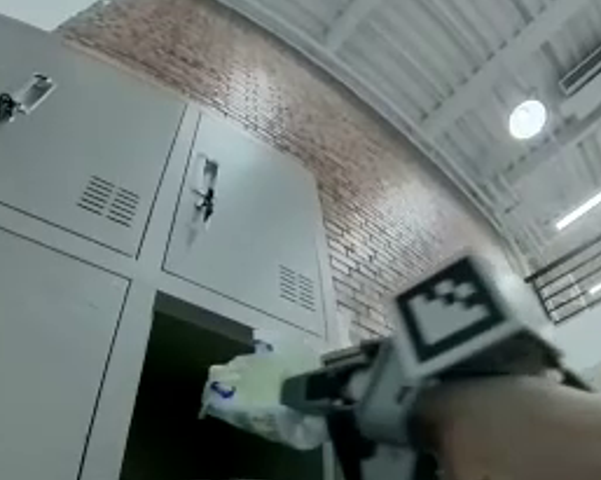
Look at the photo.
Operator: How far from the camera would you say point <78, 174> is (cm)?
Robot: Roughly 37.1 centimeters from the viewpoint.
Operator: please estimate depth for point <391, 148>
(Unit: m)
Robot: The camera is 3.411 meters from point <391, 148>.
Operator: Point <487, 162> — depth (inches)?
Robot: Point <487, 162> sits about 196.6 inches away.
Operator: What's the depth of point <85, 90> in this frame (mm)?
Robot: It's roughly 478 millimeters from the lens.
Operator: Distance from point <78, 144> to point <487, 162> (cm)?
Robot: Around 552.3 centimeters, point to point.
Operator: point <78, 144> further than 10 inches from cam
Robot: Yes
